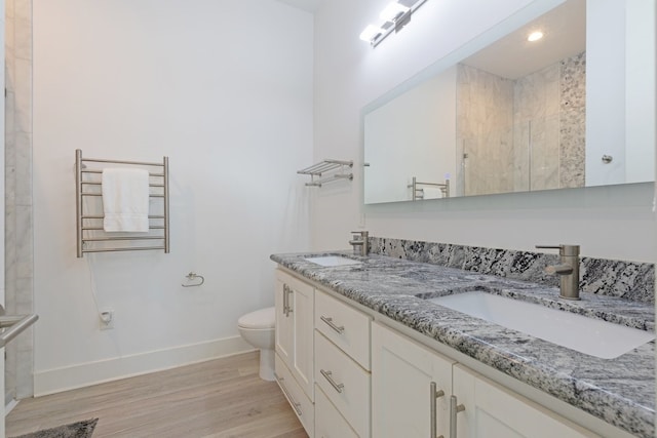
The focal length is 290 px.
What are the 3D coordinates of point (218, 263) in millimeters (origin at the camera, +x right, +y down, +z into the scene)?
(-866, 346, 2275)

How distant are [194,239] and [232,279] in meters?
0.43

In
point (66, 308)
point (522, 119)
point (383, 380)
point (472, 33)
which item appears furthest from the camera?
point (66, 308)

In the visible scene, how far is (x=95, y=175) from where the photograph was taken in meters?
1.93

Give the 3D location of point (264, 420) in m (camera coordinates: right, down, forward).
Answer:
(-0.34, 1.07, 1.54)

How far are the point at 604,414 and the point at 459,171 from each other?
1049mm

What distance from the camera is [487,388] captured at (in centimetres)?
52

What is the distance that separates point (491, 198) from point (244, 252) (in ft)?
6.04

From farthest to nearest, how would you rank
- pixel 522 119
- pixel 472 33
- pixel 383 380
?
pixel 472 33
pixel 522 119
pixel 383 380

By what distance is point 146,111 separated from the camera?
2.05 meters

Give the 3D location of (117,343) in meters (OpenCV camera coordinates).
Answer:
(-1.43, 0.84, 1.97)

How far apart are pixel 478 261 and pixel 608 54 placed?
762mm

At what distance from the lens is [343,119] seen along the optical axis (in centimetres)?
219

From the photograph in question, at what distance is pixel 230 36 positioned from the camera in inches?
91.0

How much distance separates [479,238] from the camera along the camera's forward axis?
3.99ft

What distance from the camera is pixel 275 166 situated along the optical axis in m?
2.49

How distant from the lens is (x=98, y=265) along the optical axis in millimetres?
1926

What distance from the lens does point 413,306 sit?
727mm

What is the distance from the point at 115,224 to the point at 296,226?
1294 mm

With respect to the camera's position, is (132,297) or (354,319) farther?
(132,297)

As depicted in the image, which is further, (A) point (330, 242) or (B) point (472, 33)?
(A) point (330, 242)

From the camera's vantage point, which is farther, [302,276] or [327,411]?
[302,276]

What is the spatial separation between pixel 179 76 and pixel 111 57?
16.1 inches
